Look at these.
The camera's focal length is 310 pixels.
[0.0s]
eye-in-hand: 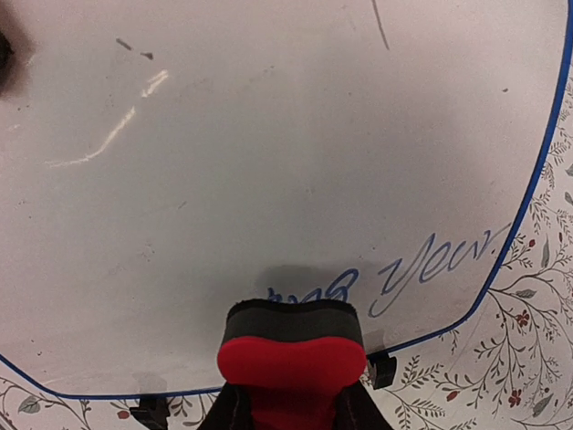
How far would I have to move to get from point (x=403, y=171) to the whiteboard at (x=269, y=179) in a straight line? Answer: Just about 41 millimeters.
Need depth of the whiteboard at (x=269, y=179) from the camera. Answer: The whiteboard at (x=269, y=179) sits about 84 millimeters away.
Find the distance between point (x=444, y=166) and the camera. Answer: I'd say 93 millimeters.
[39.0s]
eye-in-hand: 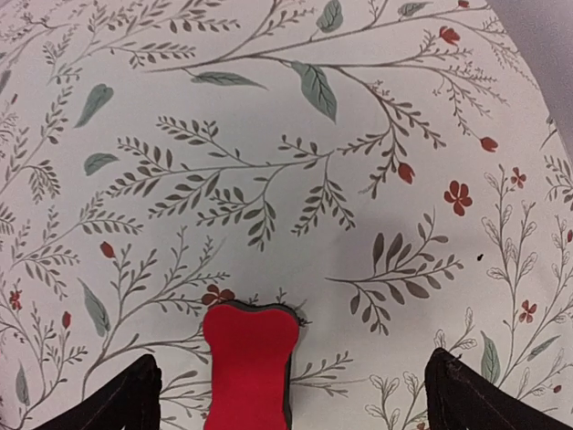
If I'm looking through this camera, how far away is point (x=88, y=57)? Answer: Roughly 157 millimeters.
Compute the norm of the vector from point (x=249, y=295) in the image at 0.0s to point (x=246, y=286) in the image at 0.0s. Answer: About 6 millimeters.
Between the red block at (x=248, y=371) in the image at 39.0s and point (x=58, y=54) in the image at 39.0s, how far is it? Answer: Approximately 234 millimeters.
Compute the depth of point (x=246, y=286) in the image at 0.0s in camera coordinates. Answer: I'd say 109 millimeters.
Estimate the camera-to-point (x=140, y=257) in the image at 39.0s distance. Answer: That's 140 millimeters.
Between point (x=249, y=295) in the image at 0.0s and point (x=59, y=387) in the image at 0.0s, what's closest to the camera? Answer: Point (x=249, y=295) in the image at 0.0s, it seems.
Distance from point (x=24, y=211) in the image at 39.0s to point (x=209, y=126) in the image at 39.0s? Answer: About 130 millimeters.
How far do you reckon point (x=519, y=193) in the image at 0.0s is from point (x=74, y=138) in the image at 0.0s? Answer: About 163 millimeters.
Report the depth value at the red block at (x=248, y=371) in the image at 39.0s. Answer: The camera is 113 millimeters from the red block at (x=248, y=371) in the image at 39.0s.
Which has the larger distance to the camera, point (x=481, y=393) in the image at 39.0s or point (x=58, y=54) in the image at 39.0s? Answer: Point (x=58, y=54) in the image at 39.0s, I'd say.
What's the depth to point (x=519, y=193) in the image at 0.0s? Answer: Maybe 111 millimeters.
